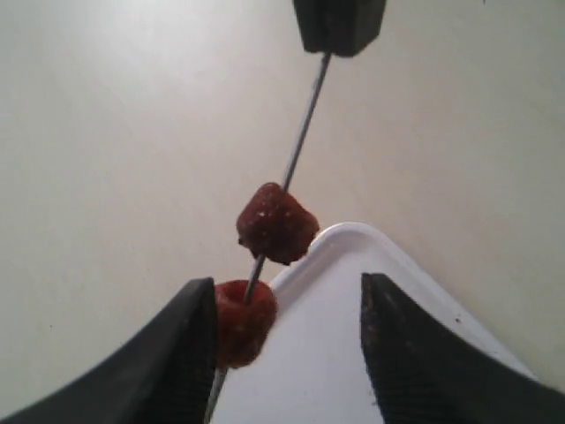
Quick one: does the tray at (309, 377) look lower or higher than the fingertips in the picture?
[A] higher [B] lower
B
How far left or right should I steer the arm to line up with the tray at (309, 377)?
1.7 cm right
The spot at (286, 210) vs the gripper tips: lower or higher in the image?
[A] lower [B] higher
B
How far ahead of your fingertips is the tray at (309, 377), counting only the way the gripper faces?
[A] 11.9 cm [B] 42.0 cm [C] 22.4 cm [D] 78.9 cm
A
